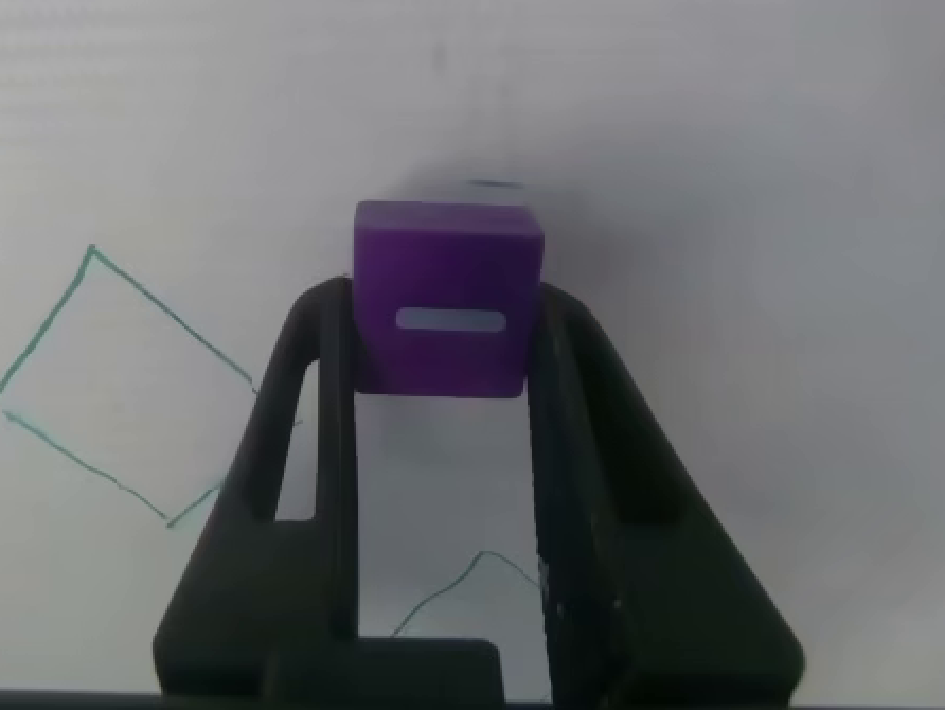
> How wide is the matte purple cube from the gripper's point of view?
3.0 cm
